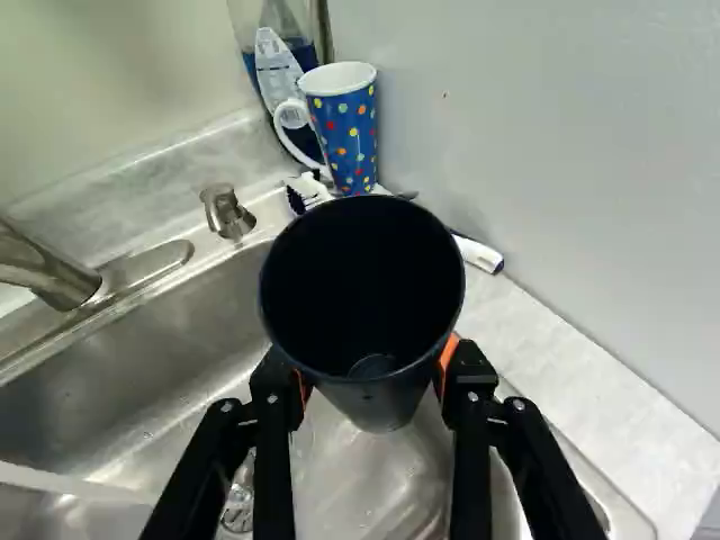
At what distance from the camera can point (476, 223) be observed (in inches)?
11.97

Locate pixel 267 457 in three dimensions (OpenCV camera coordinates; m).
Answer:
(-0.038, 0.065, 0.098)

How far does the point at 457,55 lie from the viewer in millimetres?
224

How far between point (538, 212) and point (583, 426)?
184 mm

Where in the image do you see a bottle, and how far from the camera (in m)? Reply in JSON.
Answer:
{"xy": [276, 57], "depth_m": 0.306}

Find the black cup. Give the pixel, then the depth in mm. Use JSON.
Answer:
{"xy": [366, 297], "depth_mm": 168}

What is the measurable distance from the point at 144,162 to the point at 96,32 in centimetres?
13.5

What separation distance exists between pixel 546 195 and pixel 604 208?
0.04 metres

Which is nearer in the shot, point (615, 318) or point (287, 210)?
point (615, 318)

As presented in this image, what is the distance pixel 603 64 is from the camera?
0.502ft

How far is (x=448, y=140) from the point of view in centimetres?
27.8

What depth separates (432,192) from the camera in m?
0.34

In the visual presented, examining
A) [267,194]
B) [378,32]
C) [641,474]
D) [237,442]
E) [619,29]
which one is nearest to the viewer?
[237,442]

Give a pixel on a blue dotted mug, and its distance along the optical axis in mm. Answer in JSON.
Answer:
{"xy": [343, 128], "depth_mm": 309}

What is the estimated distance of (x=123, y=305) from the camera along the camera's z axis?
318 millimetres

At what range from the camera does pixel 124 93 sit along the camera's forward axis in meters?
0.31

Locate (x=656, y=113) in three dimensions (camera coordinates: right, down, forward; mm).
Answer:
(162, -95, 144)

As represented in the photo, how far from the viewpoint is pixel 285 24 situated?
1.045 ft

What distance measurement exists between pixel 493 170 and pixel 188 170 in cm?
39.6

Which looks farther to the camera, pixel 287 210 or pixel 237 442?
pixel 287 210
